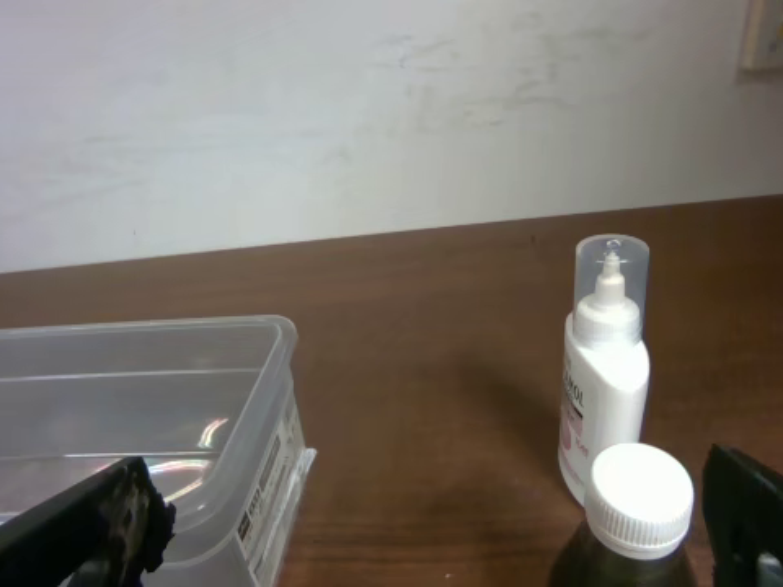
**Question:** Which would a lidar pulse from the camera bounce back from later: the dark bottle at (623, 551) or the white bottle at (604, 351)?
**Answer:** the white bottle

**Question:** If the camera were level and pointing due north, would the white bottle at (604, 351) be toward the east or west?
**Answer:** east

**Question:** Using a camera frame where z increases straight out from the lens, is the z value of the white bottle at (604, 351) larger than that of the dark bottle at (623, 551)?
**Answer:** yes

**Question:** If the photo were a map with north at the top, would the white bottle at (604, 351) be south of the dark bottle at (623, 551)?
**Answer:** no

**Question:** Imagine wiping the image blank with a sideways stroke beginning at the left border. Does the dark bottle at (623, 551) vanish ahead of the centre point?
**Answer:** no

